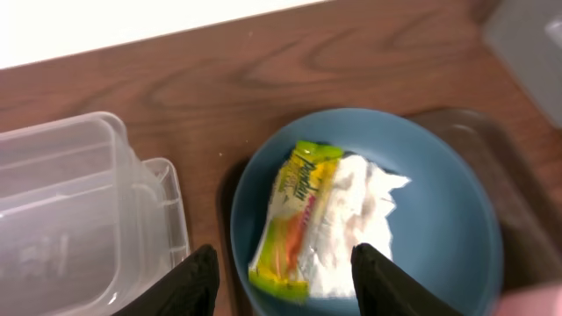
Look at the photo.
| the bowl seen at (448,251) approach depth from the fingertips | 0.099 m. |
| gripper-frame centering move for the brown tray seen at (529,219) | Right 0.231 m, down 0.094 m. |
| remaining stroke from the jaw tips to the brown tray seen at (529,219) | 0.141 m. |
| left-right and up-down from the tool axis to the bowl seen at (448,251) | Right 0.132 m, down 0.093 m. |
